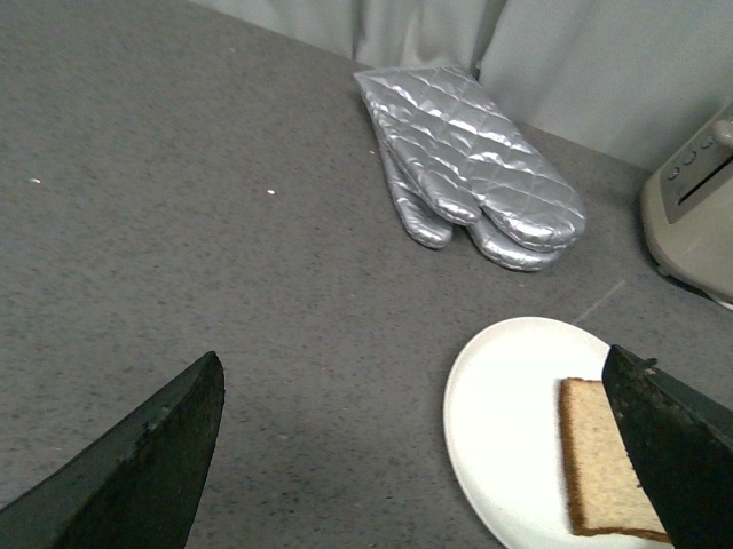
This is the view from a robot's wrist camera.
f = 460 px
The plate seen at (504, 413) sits 13.3 in from the camera.
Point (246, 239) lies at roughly 14.8 in from the camera.
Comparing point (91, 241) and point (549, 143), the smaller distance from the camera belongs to point (91, 241).
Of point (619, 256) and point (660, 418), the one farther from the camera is point (619, 256).
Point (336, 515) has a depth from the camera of 10.9 in.
